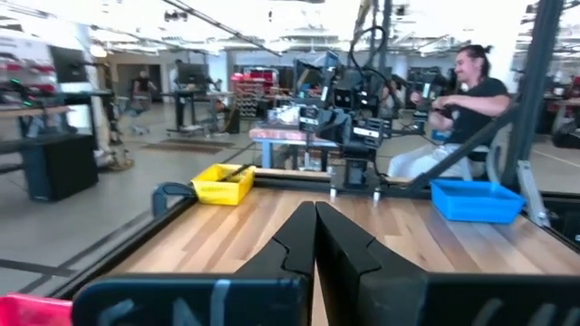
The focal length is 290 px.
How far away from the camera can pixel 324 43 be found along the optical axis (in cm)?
455.9

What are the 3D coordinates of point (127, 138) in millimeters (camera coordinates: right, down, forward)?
(-2958, -492, 5246)

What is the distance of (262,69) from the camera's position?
489.8 cm

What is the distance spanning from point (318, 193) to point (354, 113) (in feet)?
0.762

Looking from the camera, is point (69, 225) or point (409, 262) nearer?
point (409, 262)

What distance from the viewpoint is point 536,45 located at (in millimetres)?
615

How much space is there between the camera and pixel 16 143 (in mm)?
2674

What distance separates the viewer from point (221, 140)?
516.5cm

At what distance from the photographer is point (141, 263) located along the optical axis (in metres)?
0.443

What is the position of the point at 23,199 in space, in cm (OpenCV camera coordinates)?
(-258.2, 32.9, 278.9)

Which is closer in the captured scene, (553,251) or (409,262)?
(409,262)

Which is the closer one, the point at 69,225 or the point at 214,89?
the point at 69,225

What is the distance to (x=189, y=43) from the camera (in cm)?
480.3

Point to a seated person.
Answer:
[469,92]

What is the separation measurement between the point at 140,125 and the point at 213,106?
1450 millimetres

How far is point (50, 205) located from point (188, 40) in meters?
3.249

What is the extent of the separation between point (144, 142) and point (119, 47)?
5.152 feet

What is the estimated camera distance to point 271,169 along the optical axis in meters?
0.919
